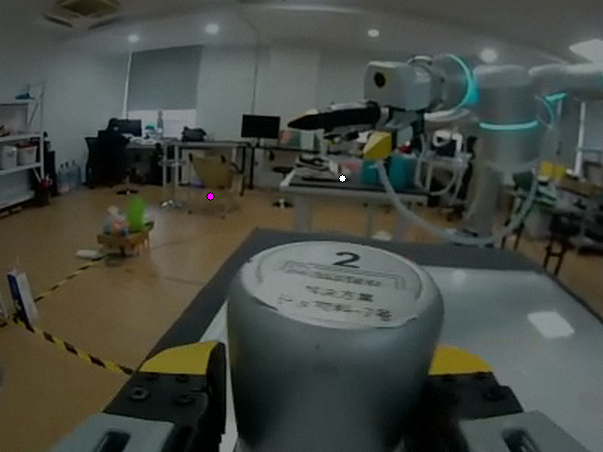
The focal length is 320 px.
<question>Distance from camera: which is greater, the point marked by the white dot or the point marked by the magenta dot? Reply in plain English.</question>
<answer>The point marked by the magenta dot.</answer>
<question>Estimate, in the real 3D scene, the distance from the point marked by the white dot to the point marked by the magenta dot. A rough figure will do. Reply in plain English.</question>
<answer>That's roughly 3.1 m.</answer>
